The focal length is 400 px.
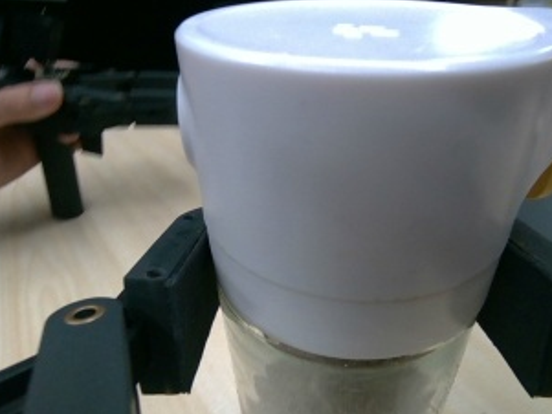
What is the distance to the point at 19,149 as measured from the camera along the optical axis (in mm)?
300

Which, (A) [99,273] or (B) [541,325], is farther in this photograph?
(A) [99,273]

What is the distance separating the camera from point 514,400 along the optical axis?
0.176 m

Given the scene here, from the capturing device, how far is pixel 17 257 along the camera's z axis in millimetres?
299

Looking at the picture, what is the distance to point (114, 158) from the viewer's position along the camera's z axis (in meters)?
0.460

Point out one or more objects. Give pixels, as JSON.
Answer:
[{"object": "jar", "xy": [376, 169]}]

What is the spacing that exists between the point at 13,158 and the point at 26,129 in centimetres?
2.4

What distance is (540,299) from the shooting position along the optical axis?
0.068 meters

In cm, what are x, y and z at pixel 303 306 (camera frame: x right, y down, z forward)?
(0.5, 1.7, 6.6)

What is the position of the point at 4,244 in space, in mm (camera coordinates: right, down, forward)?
(-203, 28, 314)

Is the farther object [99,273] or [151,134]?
[151,134]

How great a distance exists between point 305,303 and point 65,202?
31.6 centimetres

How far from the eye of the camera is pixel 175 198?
0.367 meters

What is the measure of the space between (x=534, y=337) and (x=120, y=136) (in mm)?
527

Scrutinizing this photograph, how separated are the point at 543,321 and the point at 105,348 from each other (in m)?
0.072

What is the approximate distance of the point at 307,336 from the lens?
6.9 centimetres

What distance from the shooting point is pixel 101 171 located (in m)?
0.431

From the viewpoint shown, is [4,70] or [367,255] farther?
[4,70]
